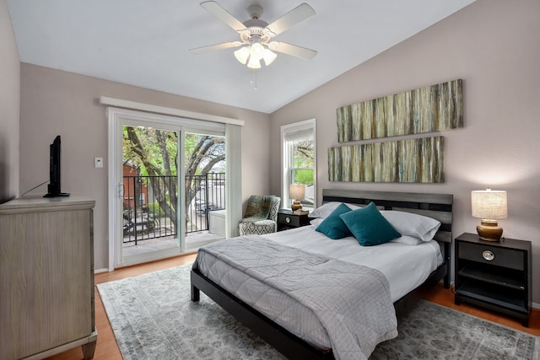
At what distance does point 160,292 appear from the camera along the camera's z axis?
9.11 feet

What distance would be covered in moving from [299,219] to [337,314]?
250 centimetres

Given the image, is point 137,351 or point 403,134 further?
point 403,134

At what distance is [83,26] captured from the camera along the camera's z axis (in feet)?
8.18

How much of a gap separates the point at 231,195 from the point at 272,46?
103 inches

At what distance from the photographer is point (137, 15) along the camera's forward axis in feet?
7.95

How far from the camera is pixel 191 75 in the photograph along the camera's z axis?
3.52 metres

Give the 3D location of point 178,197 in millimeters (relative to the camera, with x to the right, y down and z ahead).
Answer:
(-1422, 275, 4086)

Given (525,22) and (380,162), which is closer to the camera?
(525,22)

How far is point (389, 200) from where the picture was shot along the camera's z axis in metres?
3.30

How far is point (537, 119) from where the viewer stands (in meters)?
2.38

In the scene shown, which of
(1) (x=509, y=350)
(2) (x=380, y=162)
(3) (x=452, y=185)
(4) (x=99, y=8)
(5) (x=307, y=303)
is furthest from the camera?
(2) (x=380, y=162)

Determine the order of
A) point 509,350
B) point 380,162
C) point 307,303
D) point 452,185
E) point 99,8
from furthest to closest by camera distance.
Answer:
point 380,162
point 452,185
point 99,8
point 509,350
point 307,303

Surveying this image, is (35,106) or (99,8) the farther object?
(35,106)

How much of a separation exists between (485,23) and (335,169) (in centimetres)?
226

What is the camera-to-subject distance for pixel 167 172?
399 centimetres

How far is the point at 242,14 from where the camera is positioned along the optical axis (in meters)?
2.55

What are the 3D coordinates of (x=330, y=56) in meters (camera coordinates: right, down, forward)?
(0.78, -1.60, 3.42)

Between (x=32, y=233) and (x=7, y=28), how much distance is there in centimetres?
173

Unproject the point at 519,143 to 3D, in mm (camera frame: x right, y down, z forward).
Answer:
(2352, -342, 2482)

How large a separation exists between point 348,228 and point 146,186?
2.87m

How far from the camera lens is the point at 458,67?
2.82 meters

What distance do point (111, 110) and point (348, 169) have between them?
325 centimetres
